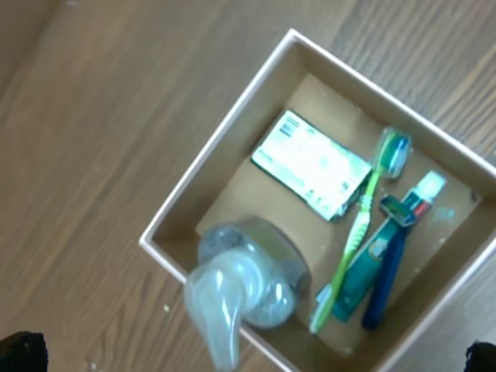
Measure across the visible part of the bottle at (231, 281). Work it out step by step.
Physical size ~ 7.5 cm
Edges: (198, 247), (273, 326)
Size in the image = sqrt((273 - 198)**2 + (326 - 247)**2) = 109 px
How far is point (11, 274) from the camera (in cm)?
47.1
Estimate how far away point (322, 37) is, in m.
0.385
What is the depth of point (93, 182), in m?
0.445
